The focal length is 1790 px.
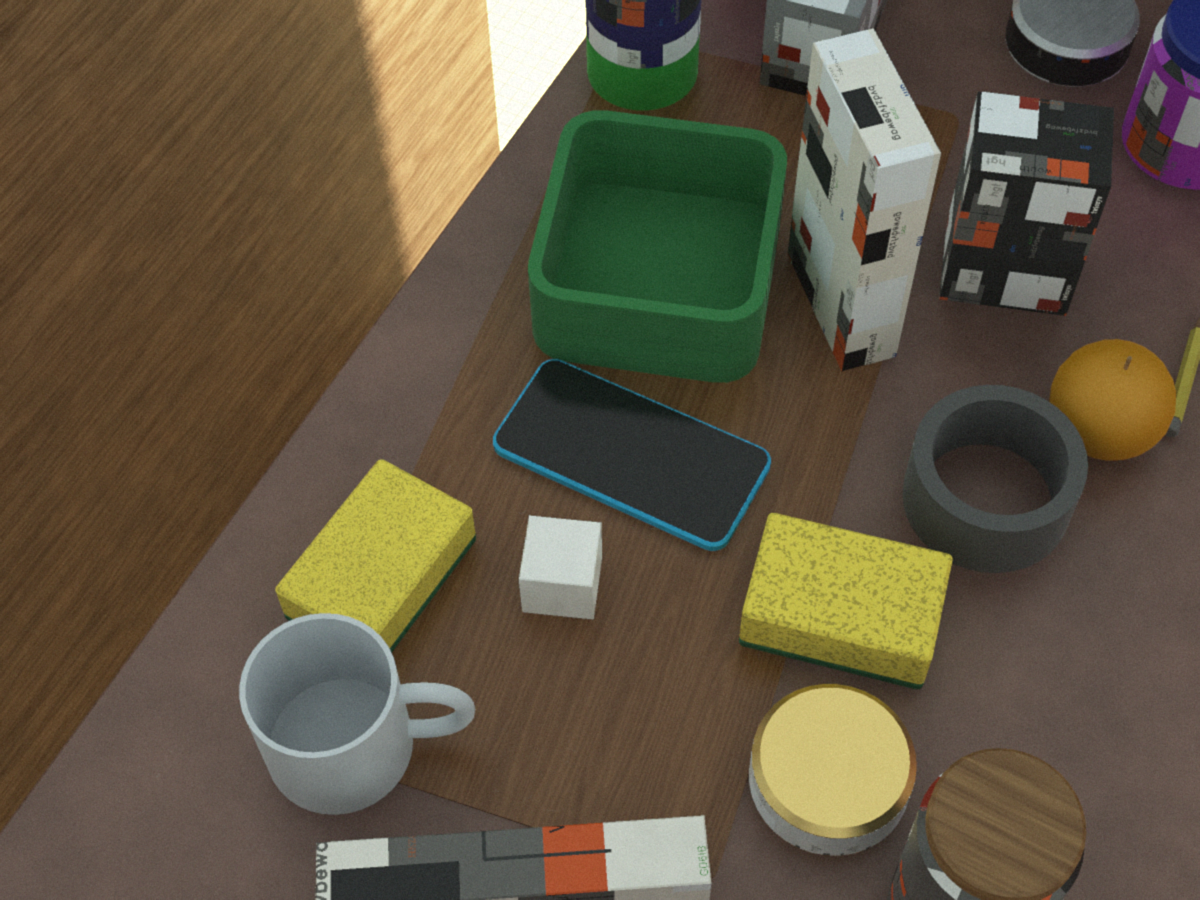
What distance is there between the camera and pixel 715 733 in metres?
0.970

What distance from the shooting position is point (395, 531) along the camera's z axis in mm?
998

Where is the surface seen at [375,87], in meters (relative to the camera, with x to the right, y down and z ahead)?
(-0.212, -0.342, 1.693)

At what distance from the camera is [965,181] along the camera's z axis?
104.5 cm

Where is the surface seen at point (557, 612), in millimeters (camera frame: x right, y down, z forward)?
(-24, 91, 1005)

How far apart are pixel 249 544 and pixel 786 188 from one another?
417 millimetres

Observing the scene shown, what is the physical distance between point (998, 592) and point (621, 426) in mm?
238

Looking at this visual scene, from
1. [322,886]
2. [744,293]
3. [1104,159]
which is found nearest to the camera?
[322,886]

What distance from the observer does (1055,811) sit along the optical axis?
802mm

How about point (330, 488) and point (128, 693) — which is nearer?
point (128, 693)

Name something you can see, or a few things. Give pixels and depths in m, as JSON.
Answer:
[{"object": "cube", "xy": [561, 567], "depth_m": 0.979}, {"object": "phone", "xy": [633, 454], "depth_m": 1.055}]

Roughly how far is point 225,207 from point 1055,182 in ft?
2.547

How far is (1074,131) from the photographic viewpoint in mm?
1032

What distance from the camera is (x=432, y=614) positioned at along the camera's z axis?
1010 millimetres

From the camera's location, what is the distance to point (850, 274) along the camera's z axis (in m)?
1.026

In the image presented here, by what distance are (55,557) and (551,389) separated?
2.038 feet

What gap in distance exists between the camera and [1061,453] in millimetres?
1018
